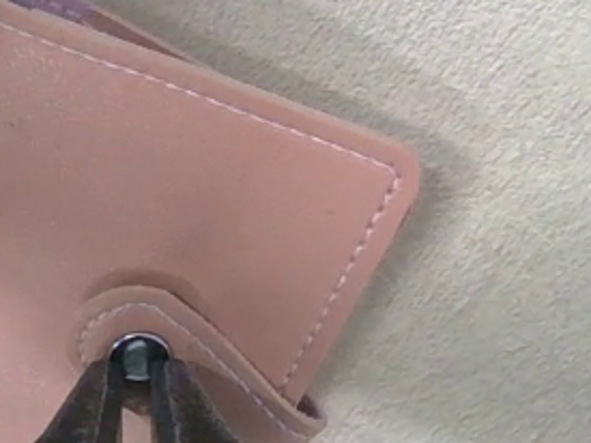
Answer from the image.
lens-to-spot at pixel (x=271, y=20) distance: 5.7 inches
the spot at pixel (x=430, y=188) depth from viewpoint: 5.8 inches
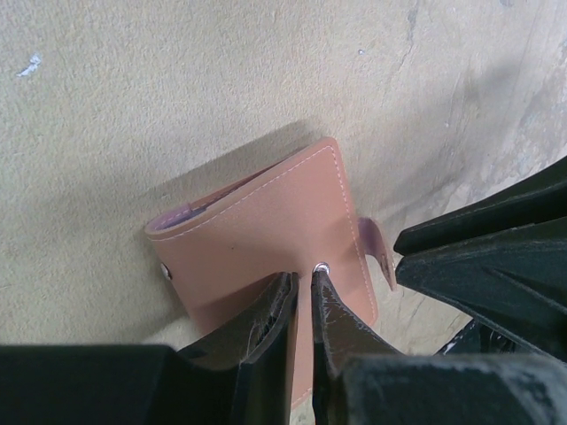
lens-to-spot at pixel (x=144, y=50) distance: 4.6 inches
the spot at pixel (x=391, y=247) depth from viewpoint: 8.2 inches
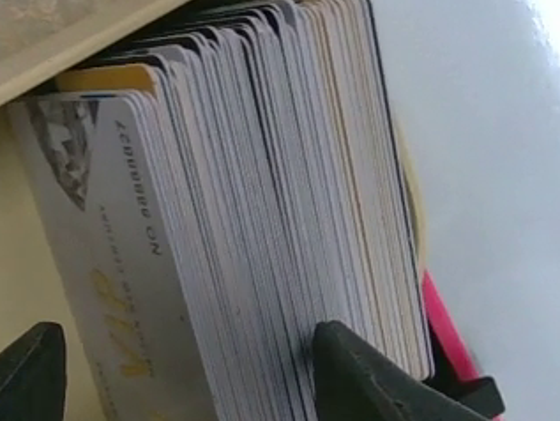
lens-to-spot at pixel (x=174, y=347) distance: 5.8 inches
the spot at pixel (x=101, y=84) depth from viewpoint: 5.3 inches
